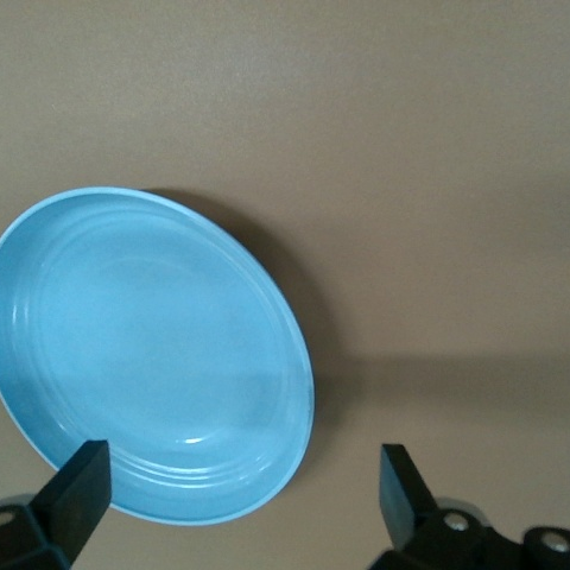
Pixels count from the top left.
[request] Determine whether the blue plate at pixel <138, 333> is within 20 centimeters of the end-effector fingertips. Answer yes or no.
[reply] yes
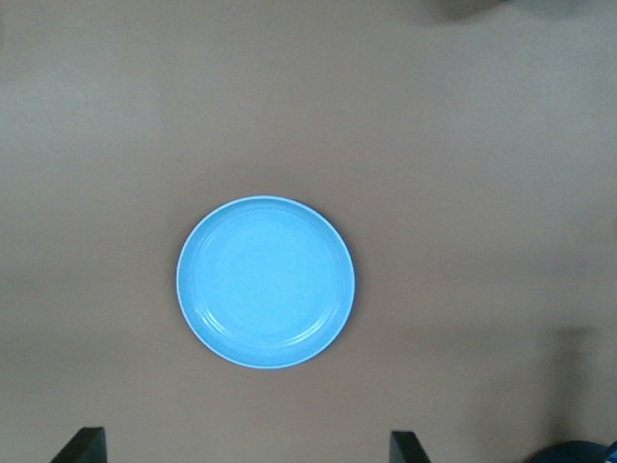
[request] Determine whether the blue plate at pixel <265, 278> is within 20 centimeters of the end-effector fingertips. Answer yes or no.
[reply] no
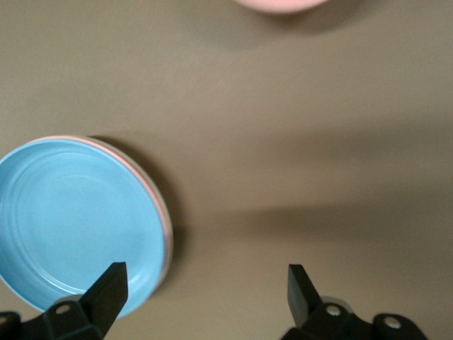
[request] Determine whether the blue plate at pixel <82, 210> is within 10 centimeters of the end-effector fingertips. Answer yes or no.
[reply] no
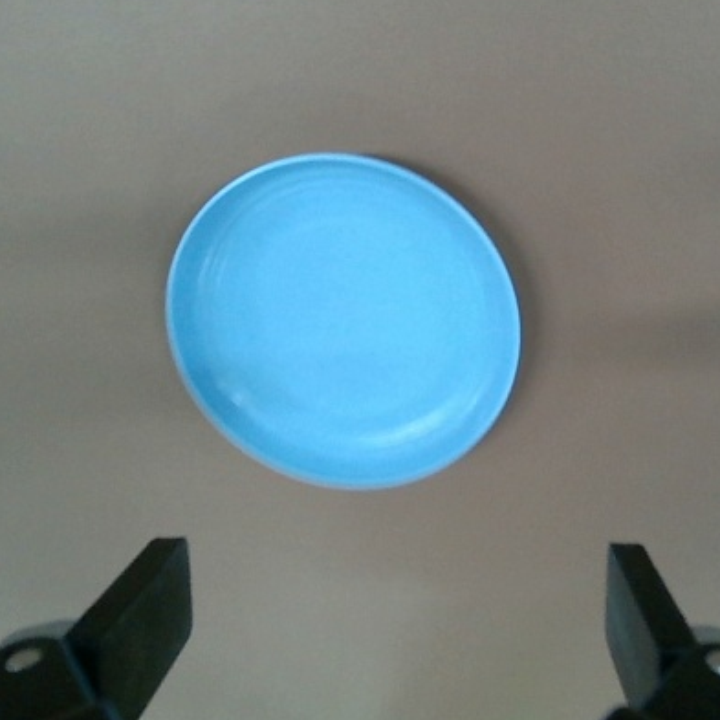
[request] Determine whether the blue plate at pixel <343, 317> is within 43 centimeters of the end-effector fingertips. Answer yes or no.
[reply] yes
